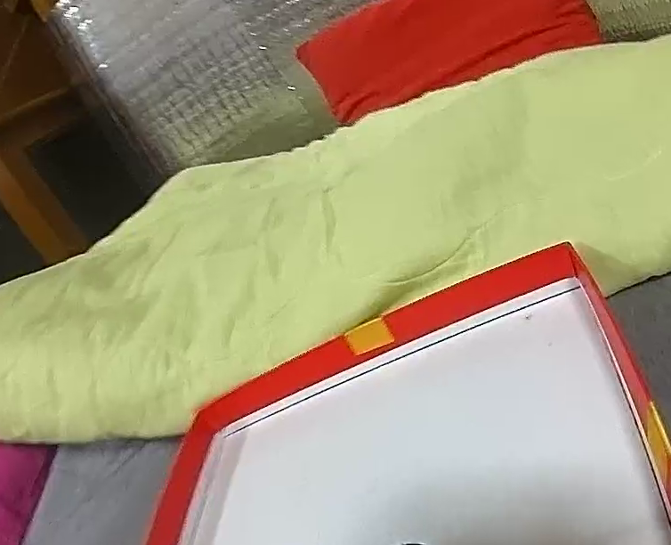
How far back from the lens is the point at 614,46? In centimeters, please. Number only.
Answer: 36.1
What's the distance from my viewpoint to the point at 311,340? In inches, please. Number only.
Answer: 13.3
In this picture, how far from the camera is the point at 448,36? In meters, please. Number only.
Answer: 0.714
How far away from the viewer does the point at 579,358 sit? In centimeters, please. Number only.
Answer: 23.6
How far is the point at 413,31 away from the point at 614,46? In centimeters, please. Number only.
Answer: 42.4
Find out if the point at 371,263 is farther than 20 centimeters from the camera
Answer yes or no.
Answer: Yes
